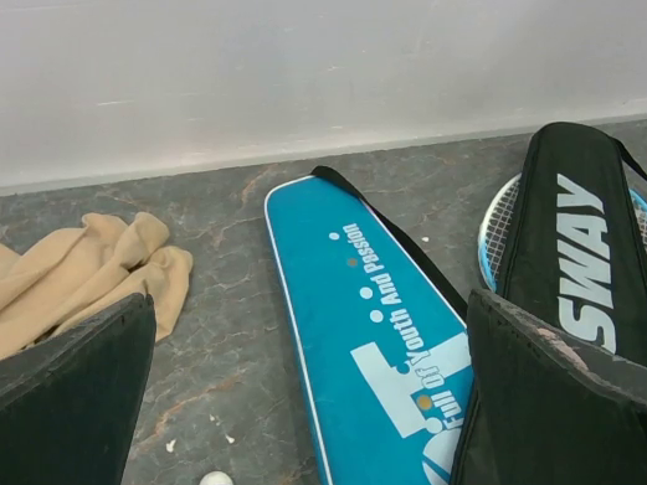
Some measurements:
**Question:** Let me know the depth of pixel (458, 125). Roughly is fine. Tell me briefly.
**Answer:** The camera is separated from pixel (458, 125) by 71 centimetres.

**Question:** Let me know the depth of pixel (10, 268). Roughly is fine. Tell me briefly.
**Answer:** The camera is separated from pixel (10, 268) by 46 centimetres.

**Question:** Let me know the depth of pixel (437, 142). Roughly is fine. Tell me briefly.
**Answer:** The camera is separated from pixel (437, 142) by 69 centimetres.

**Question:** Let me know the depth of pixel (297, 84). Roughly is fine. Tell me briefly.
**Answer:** The camera is separated from pixel (297, 84) by 61 centimetres.

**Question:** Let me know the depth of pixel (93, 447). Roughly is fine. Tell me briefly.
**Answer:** The camera is separated from pixel (93, 447) by 11 centimetres.

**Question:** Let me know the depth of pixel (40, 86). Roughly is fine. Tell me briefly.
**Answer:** The camera is separated from pixel (40, 86) by 54 centimetres.

